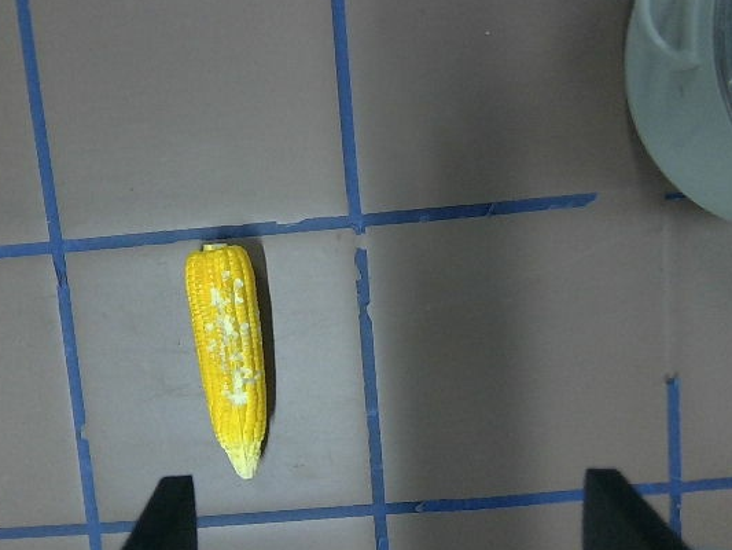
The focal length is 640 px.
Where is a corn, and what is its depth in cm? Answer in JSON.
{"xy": [219, 277], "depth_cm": 45.7}
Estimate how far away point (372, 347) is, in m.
0.507
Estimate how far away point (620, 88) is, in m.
0.481
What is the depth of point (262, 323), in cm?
50.7
